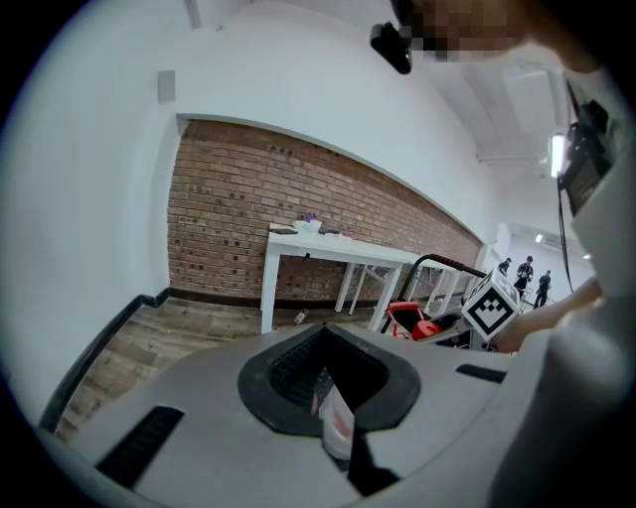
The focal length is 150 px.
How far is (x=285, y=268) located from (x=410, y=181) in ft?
4.700

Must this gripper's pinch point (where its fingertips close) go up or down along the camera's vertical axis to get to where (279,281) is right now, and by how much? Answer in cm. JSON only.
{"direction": "down", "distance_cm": 18.2}

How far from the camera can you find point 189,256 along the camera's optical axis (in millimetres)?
950

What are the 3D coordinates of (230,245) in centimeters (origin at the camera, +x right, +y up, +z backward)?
(-69.1, 6.3, -104.0)

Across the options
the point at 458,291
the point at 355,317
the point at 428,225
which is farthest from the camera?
the point at 458,291

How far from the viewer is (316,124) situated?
0.867 m

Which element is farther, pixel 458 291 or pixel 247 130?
pixel 458 291

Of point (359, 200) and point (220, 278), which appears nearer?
point (220, 278)

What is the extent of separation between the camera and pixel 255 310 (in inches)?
47.05

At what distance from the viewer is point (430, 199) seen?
1.445 m

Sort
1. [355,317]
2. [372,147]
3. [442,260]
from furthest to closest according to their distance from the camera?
[355,317]
[372,147]
[442,260]

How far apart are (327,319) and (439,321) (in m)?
1.148

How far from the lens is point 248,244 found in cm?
108.6

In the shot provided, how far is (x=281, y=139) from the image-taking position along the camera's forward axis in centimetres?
94.3

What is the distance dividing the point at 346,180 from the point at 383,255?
77.2 cm

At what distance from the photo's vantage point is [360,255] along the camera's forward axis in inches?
28.39

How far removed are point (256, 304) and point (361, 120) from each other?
5.797ft

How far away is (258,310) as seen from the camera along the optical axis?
3.946ft

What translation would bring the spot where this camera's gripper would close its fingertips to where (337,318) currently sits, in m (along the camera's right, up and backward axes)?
(0.145, -0.563, -1.236)

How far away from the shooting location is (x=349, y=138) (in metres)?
0.966

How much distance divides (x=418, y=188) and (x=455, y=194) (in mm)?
885

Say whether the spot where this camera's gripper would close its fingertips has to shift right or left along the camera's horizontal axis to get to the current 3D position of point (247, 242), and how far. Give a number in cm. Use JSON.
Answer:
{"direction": "left", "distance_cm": 56.6}

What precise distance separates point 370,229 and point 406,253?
440 millimetres

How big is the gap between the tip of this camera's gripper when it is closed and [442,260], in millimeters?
839

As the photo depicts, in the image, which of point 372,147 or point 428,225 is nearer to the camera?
point 372,147

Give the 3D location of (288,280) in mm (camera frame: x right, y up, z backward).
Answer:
(-280, -230, -1271)

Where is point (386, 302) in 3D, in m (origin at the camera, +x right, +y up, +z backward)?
(0.425, -0.318, -0.916)
